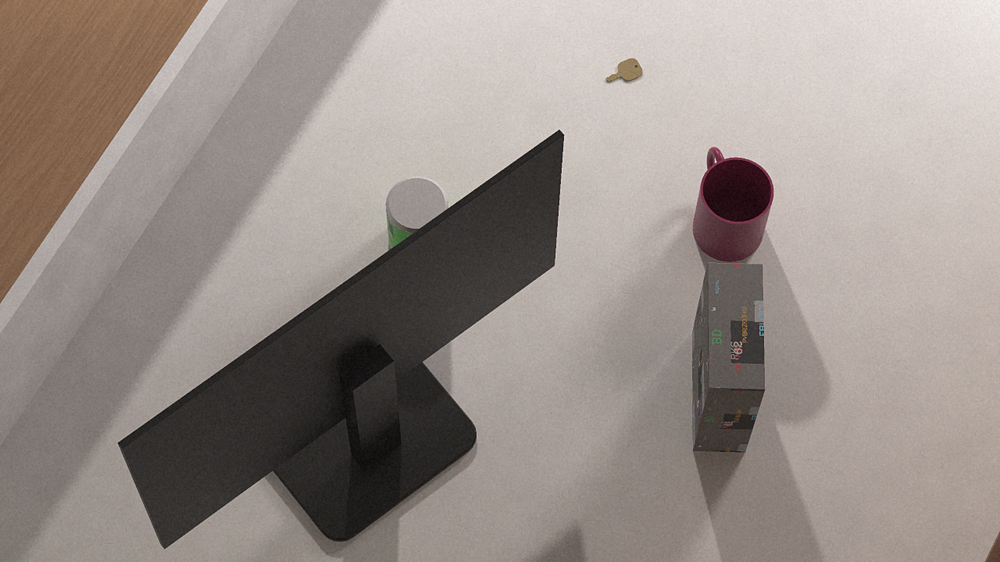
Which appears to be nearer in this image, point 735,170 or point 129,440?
point 129,440

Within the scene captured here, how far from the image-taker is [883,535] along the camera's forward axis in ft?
9.148

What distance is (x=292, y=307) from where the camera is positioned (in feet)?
9.495

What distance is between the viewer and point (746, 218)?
2941mm

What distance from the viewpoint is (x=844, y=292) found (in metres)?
2.908

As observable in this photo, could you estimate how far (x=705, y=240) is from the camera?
2899 millimetres

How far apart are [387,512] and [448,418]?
132 mm

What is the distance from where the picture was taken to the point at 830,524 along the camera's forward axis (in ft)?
9.163

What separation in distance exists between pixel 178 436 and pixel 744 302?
0.667 m

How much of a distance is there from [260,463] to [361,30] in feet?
2.203

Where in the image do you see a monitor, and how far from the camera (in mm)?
(355, 372), 2563 mm

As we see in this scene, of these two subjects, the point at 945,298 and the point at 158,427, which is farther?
the point at 945,298

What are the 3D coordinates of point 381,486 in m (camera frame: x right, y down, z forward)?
(-0.138, 0.240, 2.796)

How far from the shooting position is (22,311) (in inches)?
105.75

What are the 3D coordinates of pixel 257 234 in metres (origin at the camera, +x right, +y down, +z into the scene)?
(-0.296, -0.057, 2.931)

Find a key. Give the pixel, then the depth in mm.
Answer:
(626, 70), 3020 mm

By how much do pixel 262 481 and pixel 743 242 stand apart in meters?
0.638

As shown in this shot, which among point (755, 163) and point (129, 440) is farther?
point (755, 163)

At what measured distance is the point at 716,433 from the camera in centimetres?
276.7
